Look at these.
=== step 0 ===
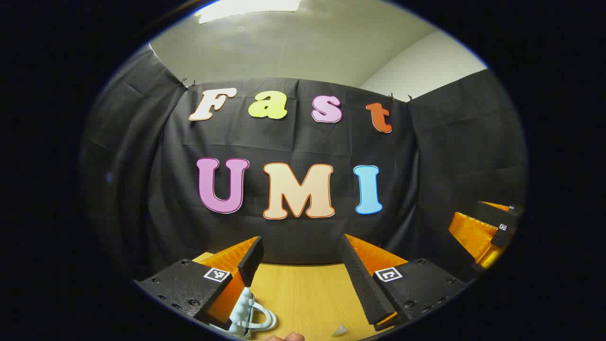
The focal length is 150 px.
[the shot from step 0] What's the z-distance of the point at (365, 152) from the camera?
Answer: About 0.795 m.
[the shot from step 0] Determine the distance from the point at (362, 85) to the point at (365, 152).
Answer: About 1.814 m.
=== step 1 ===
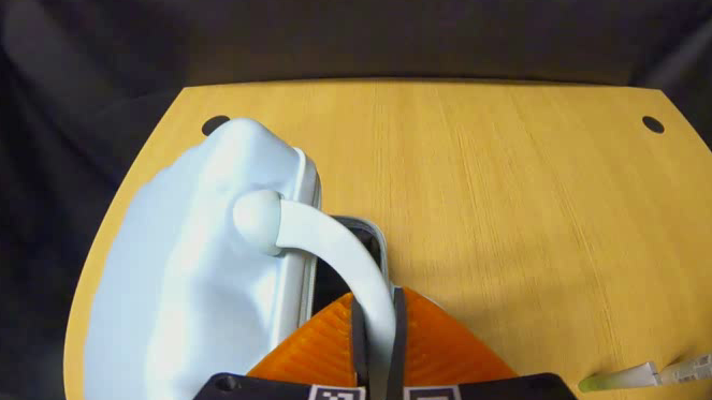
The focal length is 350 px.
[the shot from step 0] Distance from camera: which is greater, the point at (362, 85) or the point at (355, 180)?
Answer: The point at (362, 85).
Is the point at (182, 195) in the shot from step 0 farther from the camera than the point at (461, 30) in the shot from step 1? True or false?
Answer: True.
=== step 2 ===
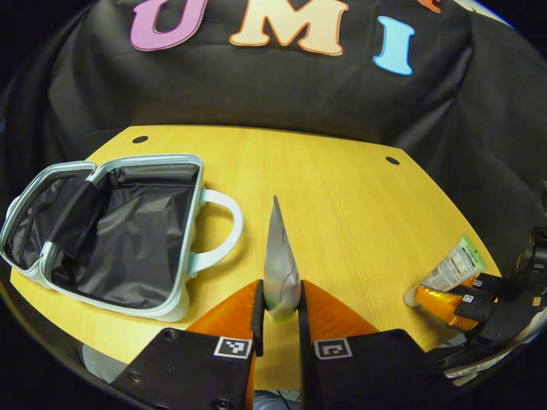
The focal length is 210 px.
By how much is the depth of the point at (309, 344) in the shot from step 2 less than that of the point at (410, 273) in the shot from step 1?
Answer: 0.302 m.
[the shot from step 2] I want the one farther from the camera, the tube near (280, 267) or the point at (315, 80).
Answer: The point at (315, 80).
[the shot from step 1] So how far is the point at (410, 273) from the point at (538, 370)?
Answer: About 0.193 m.
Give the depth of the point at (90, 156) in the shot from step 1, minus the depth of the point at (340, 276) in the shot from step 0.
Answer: 0.151 m.
